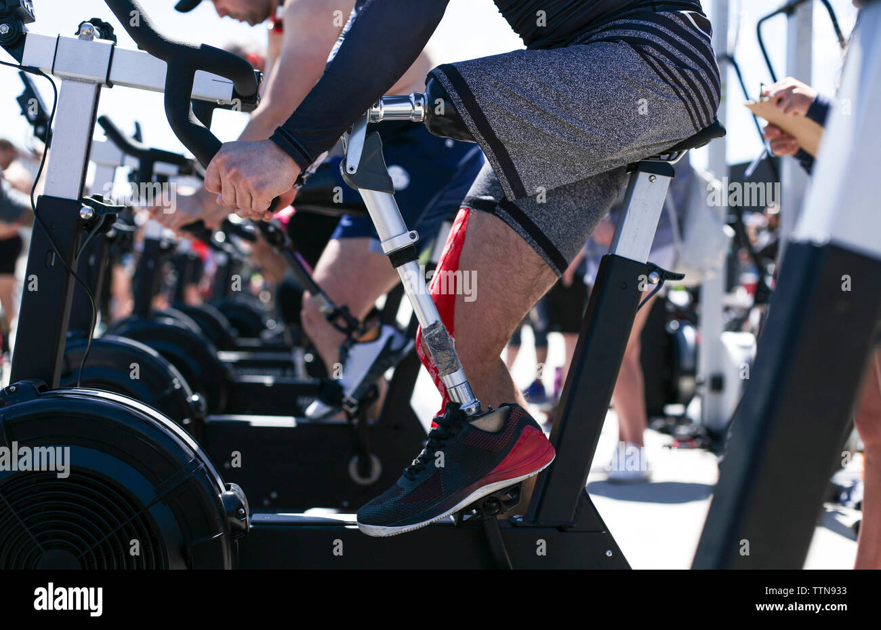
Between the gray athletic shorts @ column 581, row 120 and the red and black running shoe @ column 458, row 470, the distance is 60 cm.
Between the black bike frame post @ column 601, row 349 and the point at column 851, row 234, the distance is 67 cm.
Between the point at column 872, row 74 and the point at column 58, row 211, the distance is 130 cm.
